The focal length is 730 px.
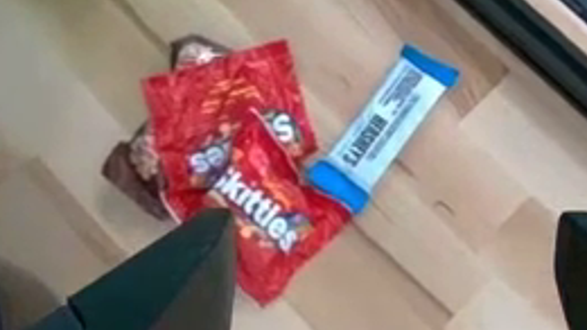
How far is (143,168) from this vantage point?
0.389m

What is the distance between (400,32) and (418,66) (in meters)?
0.026

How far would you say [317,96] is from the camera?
0.407 metres

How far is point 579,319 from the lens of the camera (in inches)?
3.82

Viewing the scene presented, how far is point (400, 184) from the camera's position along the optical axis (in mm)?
393

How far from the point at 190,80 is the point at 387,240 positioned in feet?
0.436

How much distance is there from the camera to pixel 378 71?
40.7 centimetres

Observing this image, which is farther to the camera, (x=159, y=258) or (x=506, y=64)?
(x=506, y=64)

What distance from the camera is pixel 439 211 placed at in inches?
15.26

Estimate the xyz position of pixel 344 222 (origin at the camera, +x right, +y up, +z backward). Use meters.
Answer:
(0.028, -0.030, -0.389)

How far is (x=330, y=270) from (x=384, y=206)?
4.4 centimetres

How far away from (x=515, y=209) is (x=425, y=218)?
0.158 feet

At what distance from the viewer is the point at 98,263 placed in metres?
0.399

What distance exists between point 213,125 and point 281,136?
0.036 m

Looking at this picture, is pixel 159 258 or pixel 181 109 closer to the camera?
pixel 159 258

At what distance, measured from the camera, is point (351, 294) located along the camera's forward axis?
15.09 inches

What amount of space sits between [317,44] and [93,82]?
0.418 feet

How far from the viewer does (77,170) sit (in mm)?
411

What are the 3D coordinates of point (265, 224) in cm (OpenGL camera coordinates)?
(-1.3, -2.9, -37.4)

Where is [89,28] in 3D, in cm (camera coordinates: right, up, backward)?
(-11.6, 7.9, -42.8)
